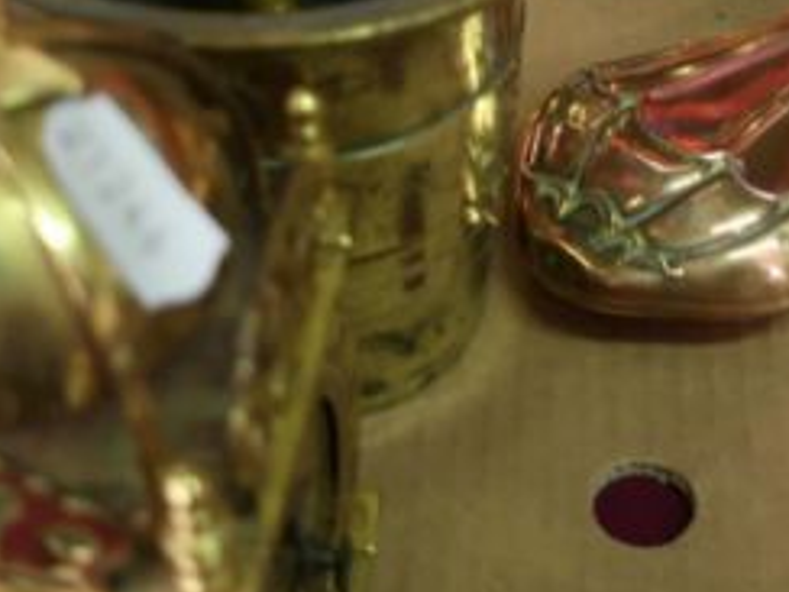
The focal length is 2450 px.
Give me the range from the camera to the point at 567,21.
I'd say 60.4 cm.
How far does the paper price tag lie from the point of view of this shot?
The depth is 35.8 cm.
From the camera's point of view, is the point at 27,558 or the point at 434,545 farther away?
The point at 434,545, I'd say.
